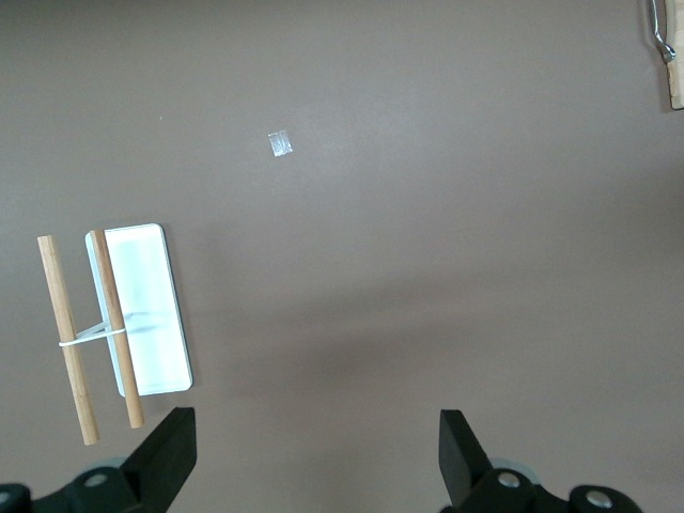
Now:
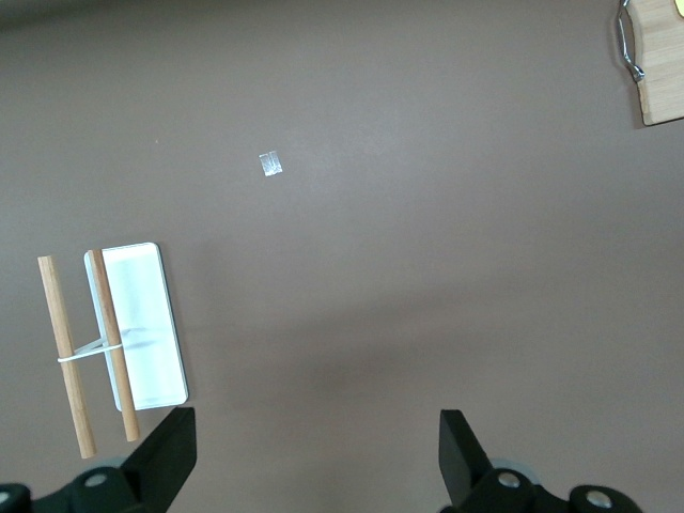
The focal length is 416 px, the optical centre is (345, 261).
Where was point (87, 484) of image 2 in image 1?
on the gripper
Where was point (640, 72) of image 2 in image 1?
[671, 51]
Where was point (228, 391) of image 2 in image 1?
[233, 378]
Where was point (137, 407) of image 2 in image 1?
[141, 393]
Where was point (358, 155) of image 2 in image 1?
[372, 136]
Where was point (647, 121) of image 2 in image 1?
[675, 104]
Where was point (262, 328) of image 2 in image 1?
[269, 314]
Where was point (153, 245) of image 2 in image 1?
[157, 226]
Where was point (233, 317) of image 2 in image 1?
[239, 303]
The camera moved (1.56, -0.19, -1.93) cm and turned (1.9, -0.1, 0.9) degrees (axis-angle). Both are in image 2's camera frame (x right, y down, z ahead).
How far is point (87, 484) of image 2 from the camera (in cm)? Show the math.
Match in image 1: it moves with the camera, so can't triangulate
Depth ≈ 10.2 cm
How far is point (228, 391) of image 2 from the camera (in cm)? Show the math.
Match in image 1: (233, 378)
Lens distortion: small
Corrected for the turn = (233, 378) rotated by (-1.9, 0.1, -0.9) degrees = (235, 395)
Disparity in x = 235 - 228 = 7 px, too small to triangulate
Depth ≈ 60.2 cm
